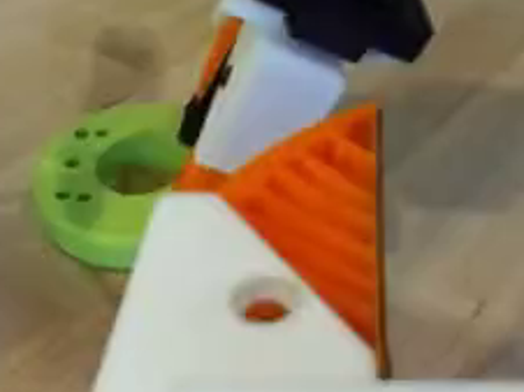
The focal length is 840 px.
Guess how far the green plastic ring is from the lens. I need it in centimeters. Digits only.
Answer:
35.9
